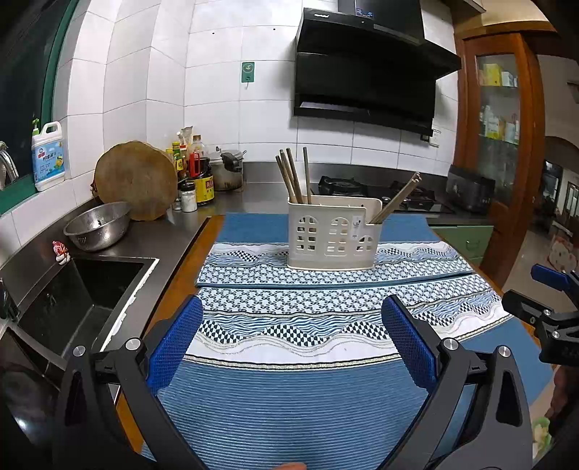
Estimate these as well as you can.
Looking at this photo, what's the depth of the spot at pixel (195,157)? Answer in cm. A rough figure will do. ~79 cm
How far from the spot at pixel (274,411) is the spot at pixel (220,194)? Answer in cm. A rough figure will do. ~96 cm
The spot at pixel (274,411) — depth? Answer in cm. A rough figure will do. ~20 cm
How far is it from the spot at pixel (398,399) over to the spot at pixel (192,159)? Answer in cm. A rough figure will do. ~93 cm
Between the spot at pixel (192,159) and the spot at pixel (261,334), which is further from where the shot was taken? the spot at pixel (192,159)
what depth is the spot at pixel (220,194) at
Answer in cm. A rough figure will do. ~101 cm
